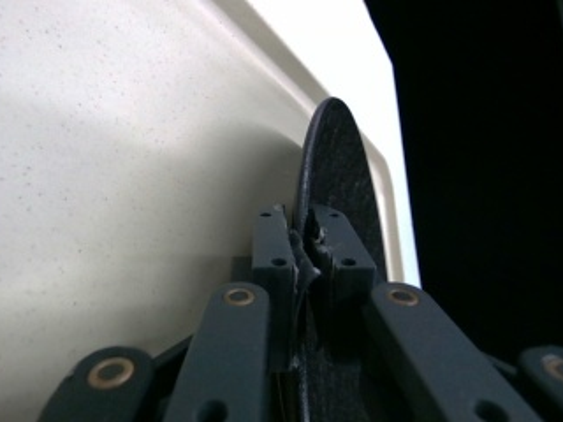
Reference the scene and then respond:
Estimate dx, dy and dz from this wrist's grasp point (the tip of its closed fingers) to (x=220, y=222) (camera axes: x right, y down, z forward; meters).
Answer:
(-0.028, -0.002, 0.030)

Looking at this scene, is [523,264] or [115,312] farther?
[523,264]

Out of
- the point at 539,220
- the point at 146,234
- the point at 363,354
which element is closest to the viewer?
the point at 363,354

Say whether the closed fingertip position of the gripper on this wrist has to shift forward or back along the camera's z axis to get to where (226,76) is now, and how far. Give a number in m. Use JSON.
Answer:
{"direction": "forward", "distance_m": 0.048}

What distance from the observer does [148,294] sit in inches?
4.16

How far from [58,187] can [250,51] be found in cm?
12.6

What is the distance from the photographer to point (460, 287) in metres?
0.849

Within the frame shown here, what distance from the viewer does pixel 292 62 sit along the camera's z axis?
206 mm

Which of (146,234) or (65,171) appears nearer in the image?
(65,171)

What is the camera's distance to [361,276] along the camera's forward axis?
3.10 inches

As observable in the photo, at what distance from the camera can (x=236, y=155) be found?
16.0cm

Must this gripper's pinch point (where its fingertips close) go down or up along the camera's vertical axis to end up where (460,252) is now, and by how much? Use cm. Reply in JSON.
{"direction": "down", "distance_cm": 8.5}

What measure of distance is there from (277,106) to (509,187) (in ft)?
2.598

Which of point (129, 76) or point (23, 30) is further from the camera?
point (129, 76)

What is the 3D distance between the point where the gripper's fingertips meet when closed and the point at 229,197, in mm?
47

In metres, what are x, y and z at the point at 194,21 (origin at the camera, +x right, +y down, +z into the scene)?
(-0.034, -0.073, 0.145)

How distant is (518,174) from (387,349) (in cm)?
90.7

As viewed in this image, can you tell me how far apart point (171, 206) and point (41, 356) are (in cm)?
5.5

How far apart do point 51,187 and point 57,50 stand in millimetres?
35

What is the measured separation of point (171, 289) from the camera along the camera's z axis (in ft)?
0.374

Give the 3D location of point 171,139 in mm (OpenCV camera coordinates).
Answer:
(-36, -23, 124)

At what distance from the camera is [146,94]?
4.56 inches

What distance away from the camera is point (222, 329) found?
0.062m

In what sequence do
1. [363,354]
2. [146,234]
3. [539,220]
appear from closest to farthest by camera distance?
[363,354] → [146,234] → [539,220]

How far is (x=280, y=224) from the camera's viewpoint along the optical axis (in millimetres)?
106

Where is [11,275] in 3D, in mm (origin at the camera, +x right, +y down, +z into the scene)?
(-54, 13, 73)

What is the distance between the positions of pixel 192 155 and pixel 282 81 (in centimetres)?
10.0
